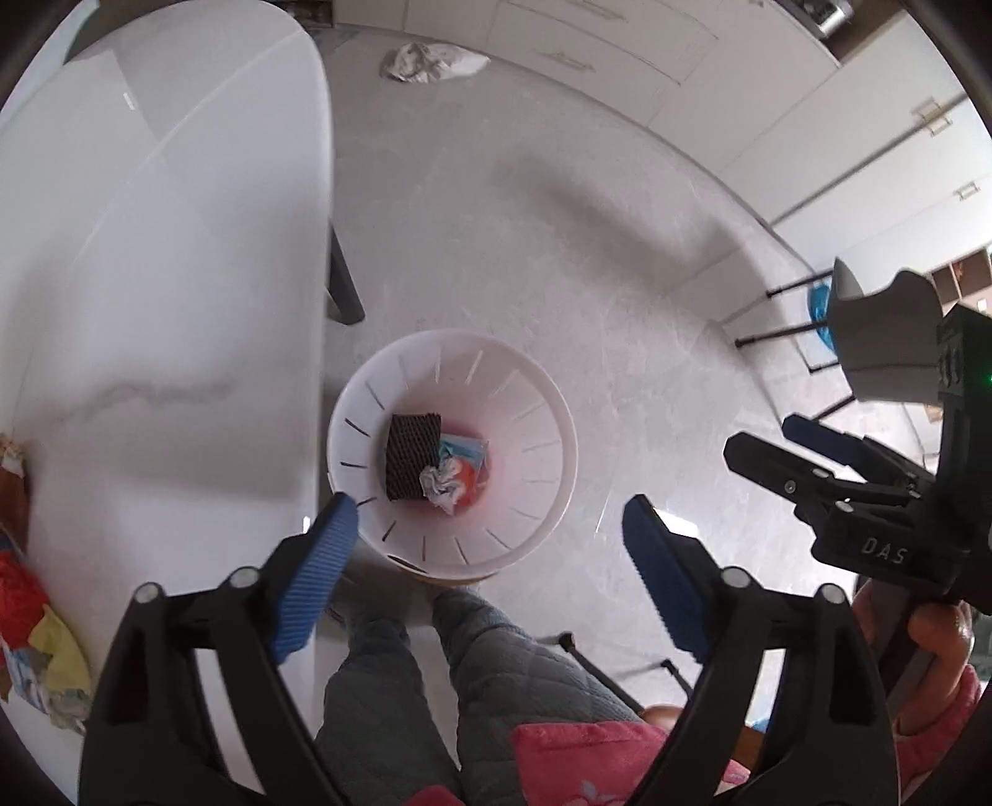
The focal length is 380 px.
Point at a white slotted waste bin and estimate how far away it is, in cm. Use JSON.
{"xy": [532, 427], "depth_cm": 44.7}
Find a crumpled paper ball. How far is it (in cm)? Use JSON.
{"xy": [442, 482], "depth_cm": 53.9}
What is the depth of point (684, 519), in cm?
98.9
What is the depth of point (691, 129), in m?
1.118
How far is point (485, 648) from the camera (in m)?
0.409
